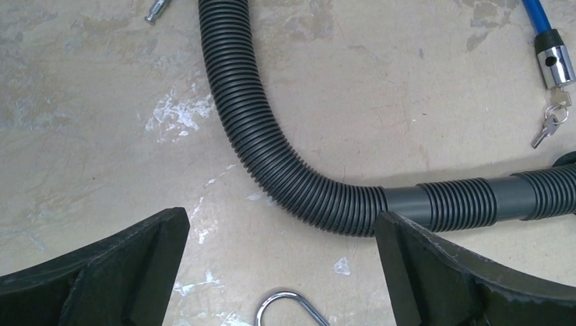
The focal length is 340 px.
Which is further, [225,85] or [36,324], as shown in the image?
[225,85]

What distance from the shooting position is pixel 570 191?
0.296 meters

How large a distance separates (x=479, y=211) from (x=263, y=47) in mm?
255

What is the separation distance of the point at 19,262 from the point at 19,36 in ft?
0.688

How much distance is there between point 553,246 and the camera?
1.107ft

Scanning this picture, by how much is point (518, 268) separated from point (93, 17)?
0.493 metres

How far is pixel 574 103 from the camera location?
35.8 centimetres

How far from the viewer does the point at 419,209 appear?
28.6cm

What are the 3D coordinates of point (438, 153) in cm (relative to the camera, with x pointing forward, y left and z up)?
(33.9, -15.5, 1.0)

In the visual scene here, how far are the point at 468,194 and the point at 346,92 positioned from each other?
5.84 inches

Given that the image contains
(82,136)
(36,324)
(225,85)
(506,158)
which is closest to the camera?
(36,324)

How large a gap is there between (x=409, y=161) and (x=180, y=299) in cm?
25.5

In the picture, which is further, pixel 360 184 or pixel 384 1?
pixel 384 1

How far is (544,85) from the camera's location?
1.173ft

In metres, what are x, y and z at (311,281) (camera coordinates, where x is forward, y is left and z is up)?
(0.316, -0.023, -0.111)

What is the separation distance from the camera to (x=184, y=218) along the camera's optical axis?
0.149 meters

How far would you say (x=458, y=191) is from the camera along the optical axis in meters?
0.294

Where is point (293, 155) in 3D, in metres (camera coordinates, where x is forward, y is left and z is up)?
(0.292, -0.005, 0.006)

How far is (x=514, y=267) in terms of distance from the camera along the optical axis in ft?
1.089

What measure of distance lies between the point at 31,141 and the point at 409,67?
1.226 ft

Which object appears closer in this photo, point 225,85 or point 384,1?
point 225,85

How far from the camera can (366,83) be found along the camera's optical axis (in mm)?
342

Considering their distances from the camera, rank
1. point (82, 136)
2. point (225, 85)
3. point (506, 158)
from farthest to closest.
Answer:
point (506, 158)
point (82, 136)
point (225, 85)
